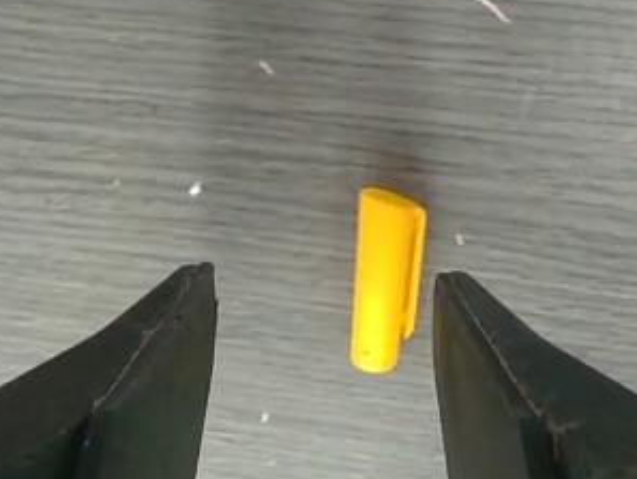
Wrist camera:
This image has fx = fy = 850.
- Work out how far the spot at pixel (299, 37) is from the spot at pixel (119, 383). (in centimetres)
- 10.4 cm
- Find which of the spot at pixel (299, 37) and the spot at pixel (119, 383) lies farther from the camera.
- The spot at pixel (299, 37)
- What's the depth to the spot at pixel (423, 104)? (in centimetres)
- 17.9 cm
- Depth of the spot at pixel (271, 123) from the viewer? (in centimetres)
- 18.5 cm
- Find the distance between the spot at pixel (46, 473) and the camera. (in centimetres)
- 6.7 cm
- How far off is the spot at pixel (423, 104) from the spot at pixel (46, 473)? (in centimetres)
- 12.9 cm
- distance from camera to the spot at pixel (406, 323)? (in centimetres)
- 19.5 cm
